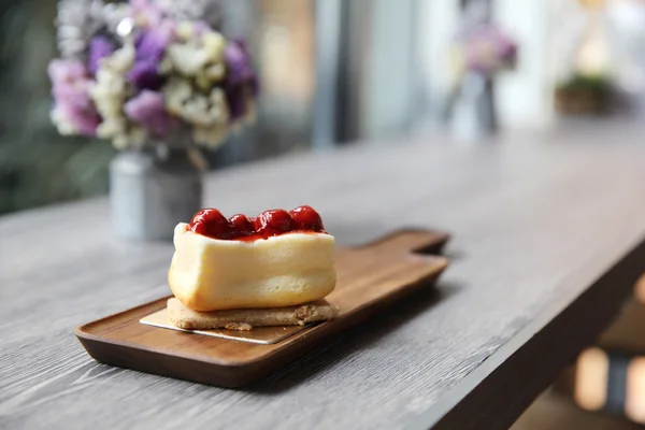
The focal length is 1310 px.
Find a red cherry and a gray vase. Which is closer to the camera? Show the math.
Red cherry: at (211, 224), depth ≈ 71.3 cm
Gray vase: at (153, 194), depth ≈ 103.5 cm
Comparison: 71.3 < 103.5
Answer: red cherry
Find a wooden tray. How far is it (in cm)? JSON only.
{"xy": [247, 359], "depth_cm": 67.9}
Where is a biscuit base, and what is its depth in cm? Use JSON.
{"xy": [248, 316], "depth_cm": 72.9}
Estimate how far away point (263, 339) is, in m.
0.709
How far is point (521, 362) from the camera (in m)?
0.780
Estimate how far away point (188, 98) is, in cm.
98.2
